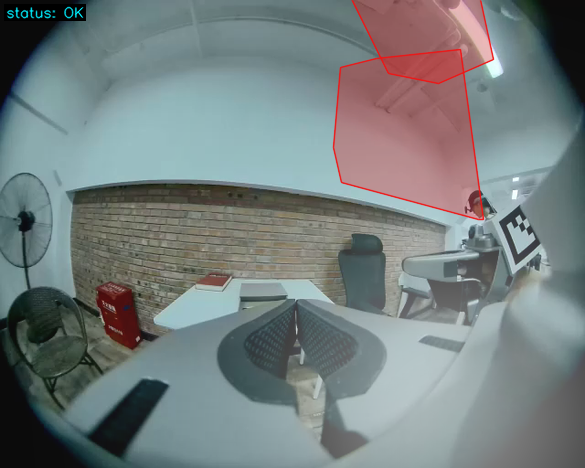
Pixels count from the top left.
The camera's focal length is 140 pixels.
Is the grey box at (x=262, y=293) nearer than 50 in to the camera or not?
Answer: yes
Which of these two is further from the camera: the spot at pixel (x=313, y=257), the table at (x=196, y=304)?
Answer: the spot at pixel (x=313, y=257)
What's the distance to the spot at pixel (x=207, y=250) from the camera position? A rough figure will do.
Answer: ~35 in
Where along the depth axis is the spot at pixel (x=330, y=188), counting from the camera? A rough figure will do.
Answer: ~38 in
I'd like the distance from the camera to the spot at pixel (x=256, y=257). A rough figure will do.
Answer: ~38 in
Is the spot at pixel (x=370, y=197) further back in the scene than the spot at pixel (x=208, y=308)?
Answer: yes
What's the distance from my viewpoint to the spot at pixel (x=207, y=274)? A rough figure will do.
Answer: ~34 in
